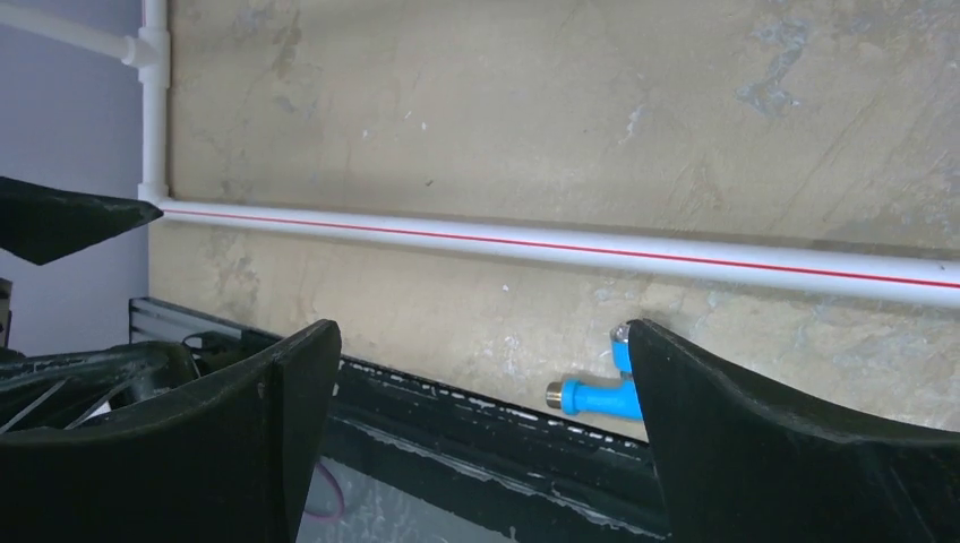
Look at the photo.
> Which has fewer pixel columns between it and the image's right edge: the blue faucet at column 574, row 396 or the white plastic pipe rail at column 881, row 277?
the white plastic pipe rail
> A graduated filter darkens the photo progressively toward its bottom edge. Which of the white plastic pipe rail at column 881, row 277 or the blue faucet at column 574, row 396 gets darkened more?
the blue faucet
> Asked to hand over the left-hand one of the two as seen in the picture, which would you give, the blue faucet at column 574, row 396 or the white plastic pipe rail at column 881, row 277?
the blue faucet
